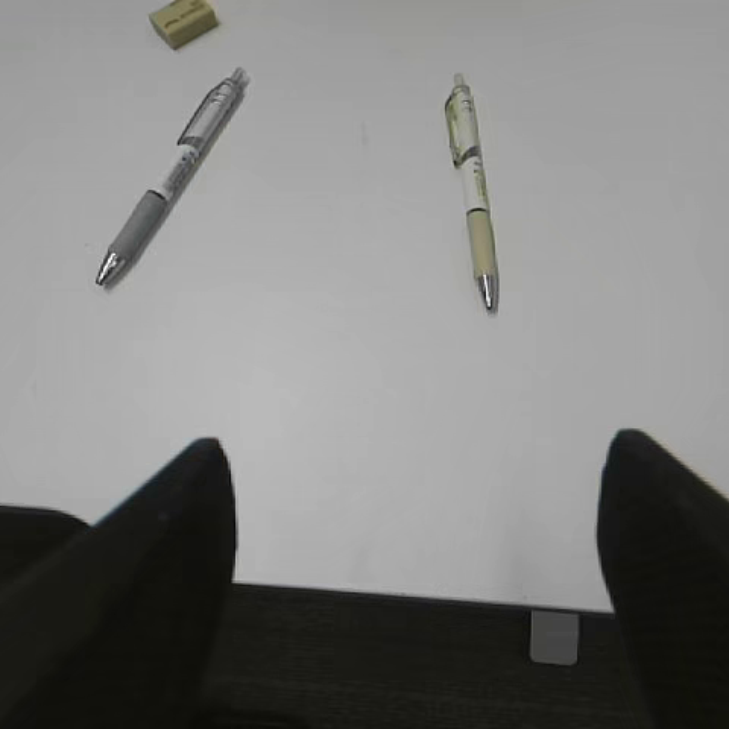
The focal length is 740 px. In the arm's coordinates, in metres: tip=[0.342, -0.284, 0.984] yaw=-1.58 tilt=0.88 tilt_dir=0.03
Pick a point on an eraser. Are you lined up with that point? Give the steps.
Eraser: at (184, 26)
Spot straight below the gripper: (440, 674)
Gap right in the picture ≈ -0.135 m
Gap up in the picture ≈ 0.314 m
Picture right, in the arm's axes = (cos(yaw), sin(yaw)) = (cos(-1.58), sin(-1.58)) = (-0.009, -1.000)
Picture up, in the arm's axes = (-sin(yaw), cos(yaw)) = (1.000, -0.009)
Move = gap right · picture right + gap up · picture up = -0.135 · (-0.009, -1.000) + 0.314 · (1.000, -0.009) = (0.315, 0.132) m
Goal = tip + move = (0.342, -0.284) + (0.315, 0.132) = (0.657, -0.152) m
Length of the move = √(0.315² + 0.132²) = 0.342 m
Lined up (within 0.02 m)? 0.342 ≥ 0.02, so no
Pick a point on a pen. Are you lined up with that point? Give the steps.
Pen: at (207, 122)
Spot straight below the gripper: (440, 674)
Gap right in the picture ≈ -0.115 m
Gap up in the picture ≈ 0.247 m
Picture right, in the arm's axes = (cos(yaw), sin(yaw)) = (cos(-1.58), sin(-1.58)) = (-0.009, -1.000)
Picture up, in the arm's axes = (-sin(yaw), cos(yaw)) = (1.000, -0.009)
Move = gap right · picture right + gap up · picture up = -0.115 · (-0.009, -1.000) + 0.247 · (1.000, -0.009) = (0.248, 0.113) m
Goal = tip + move = (0.342, -0.284) + (0.248, 0.113) = (0.590, -0.171) m
Length of the move = √(0.248² + 0.113²) = 0.273 m
Lined up (within 0.02 m)? 0.273 ≥ 0.02, so no
